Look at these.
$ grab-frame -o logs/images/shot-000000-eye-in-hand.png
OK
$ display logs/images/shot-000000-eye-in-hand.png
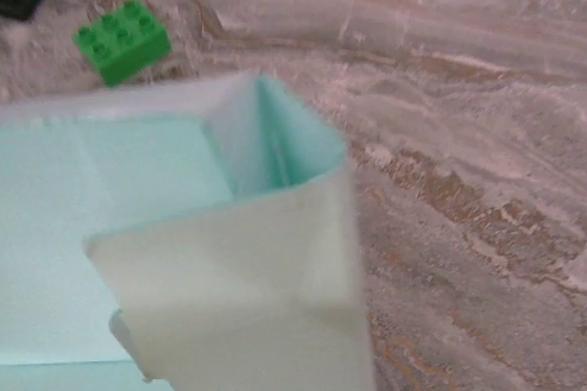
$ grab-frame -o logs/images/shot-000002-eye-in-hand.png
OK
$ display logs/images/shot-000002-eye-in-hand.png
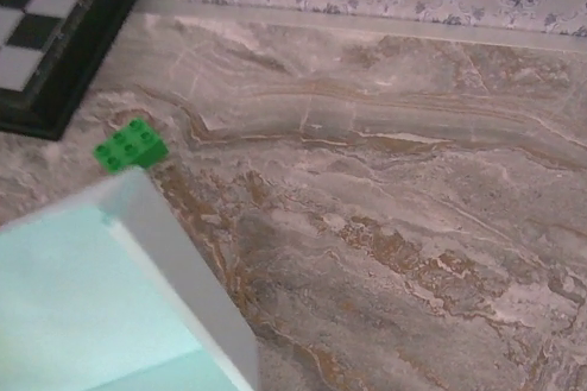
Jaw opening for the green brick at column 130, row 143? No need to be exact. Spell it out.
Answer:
forty-eight millimetres
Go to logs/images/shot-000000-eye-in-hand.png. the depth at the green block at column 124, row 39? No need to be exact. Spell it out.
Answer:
two hundred seventy-six millimetres
